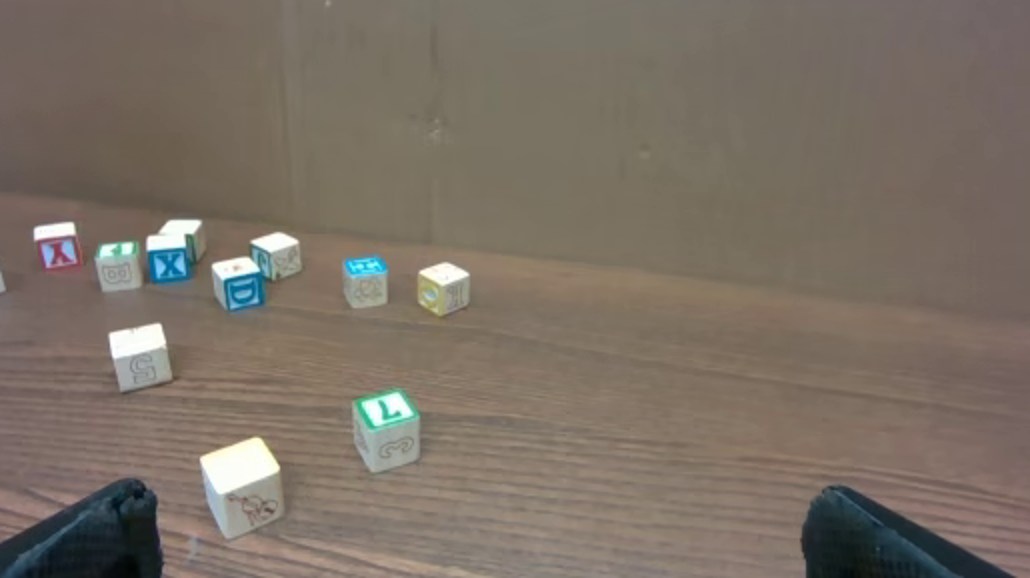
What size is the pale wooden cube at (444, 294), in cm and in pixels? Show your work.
Actual span ≈ 4.2 cm
Endpoints: (444, 263), (444, 315)
Apparent span = 315 − 263 = 52 px
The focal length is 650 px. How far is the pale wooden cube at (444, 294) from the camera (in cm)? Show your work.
Distance from the camera = focal length × actual span ÷ apparent span = 650 × 4.2 ÷ 52 = 52.5 cm
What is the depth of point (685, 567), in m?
0.314
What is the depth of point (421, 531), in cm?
32.5
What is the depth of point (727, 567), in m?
0.316
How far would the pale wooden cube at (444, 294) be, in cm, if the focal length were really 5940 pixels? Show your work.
Distance from the camera = focal length × actual span ÷ apparent span = 5940 × 4.2 ÷ 52 = 479.8 cm
